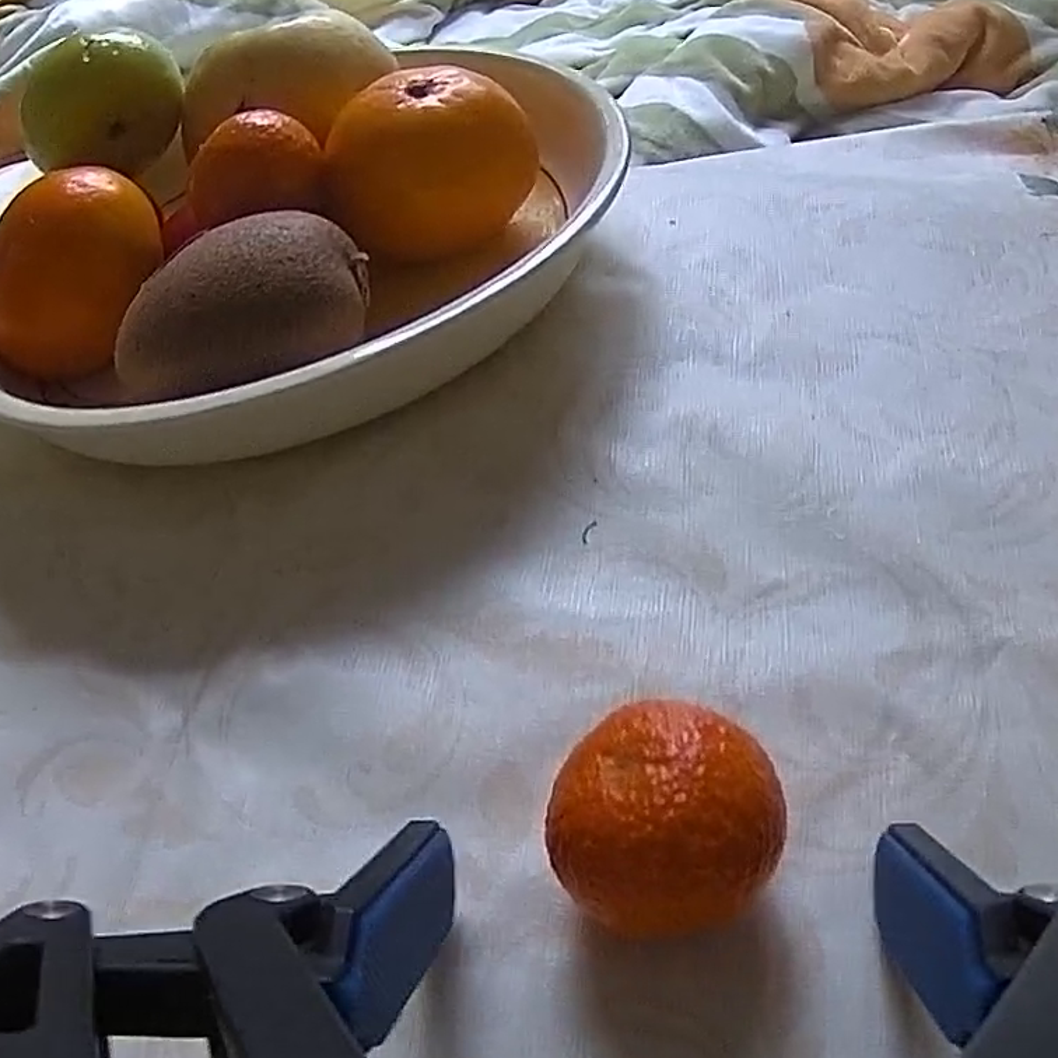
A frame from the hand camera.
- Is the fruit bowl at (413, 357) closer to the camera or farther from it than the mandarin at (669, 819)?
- farther
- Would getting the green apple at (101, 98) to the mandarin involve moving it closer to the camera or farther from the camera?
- closer
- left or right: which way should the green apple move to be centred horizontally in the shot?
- right
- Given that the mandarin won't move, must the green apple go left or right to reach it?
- right
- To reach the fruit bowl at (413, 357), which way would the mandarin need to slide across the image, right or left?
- left
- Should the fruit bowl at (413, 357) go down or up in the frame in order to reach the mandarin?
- down
